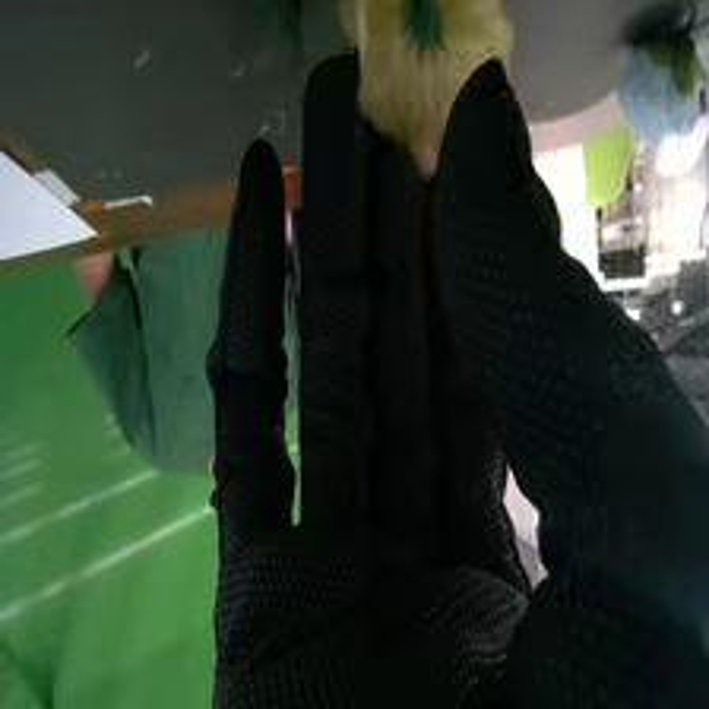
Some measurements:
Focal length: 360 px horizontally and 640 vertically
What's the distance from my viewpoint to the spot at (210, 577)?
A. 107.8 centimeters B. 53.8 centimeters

A

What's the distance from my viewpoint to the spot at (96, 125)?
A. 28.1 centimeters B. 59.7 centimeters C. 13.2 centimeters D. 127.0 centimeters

C

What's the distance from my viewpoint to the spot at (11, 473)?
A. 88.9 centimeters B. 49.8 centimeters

A

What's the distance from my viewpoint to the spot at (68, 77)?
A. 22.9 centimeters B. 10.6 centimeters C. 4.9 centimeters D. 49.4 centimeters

B

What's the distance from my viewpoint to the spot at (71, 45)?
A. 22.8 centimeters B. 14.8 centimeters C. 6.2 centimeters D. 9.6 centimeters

D

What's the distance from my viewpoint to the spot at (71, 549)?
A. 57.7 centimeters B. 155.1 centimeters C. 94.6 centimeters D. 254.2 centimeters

C

